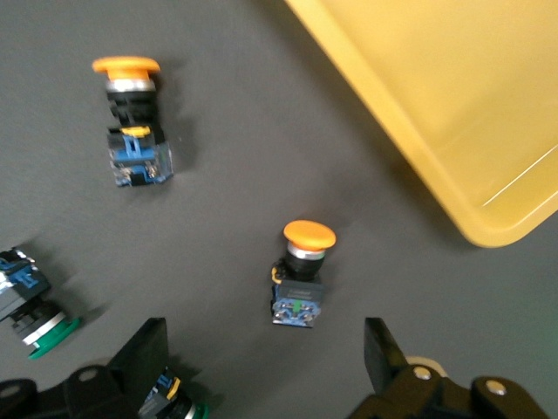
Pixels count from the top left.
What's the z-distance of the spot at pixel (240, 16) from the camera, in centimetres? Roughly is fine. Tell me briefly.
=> Looks like 22 centimeters.
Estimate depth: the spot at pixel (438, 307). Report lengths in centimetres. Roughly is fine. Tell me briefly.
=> 31 centimeters.
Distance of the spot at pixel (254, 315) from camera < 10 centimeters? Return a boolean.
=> false
